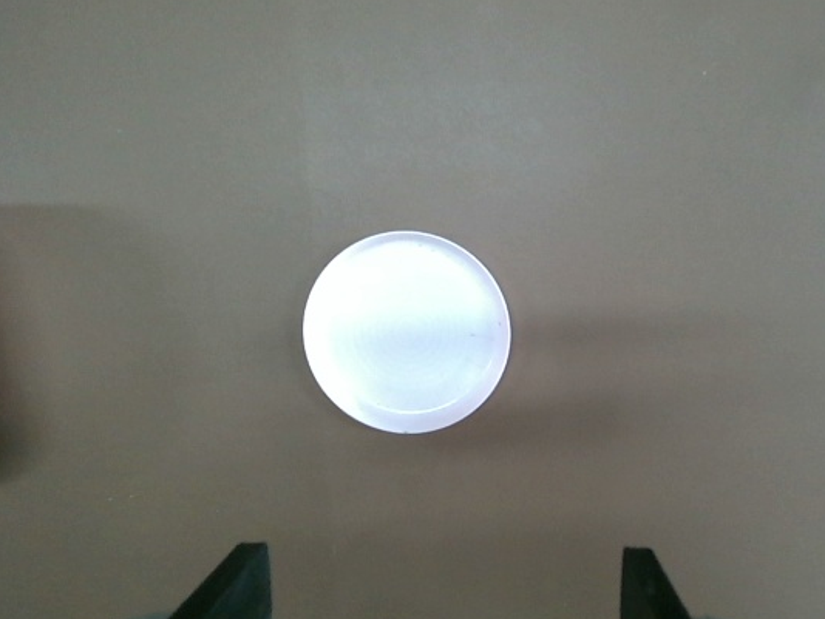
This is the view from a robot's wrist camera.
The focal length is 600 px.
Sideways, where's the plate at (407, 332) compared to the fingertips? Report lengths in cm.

6.4 cm to the left to line up with the plate at (407, 332).

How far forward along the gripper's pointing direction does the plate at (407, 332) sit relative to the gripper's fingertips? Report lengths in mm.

Still 394 mm.

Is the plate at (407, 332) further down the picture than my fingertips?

No.

